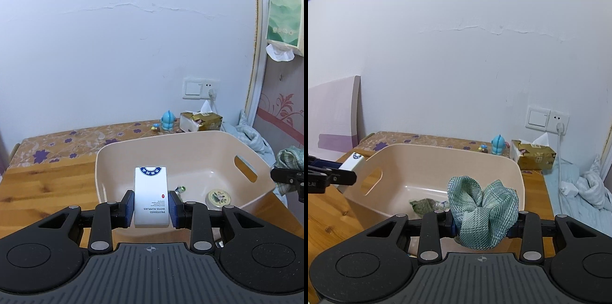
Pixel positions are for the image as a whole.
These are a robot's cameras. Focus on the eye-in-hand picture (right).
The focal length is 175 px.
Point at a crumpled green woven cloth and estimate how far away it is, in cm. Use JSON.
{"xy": [482, 210], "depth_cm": 9.8}
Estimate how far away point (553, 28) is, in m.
0.459
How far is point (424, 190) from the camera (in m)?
0.417
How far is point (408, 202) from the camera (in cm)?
37.8
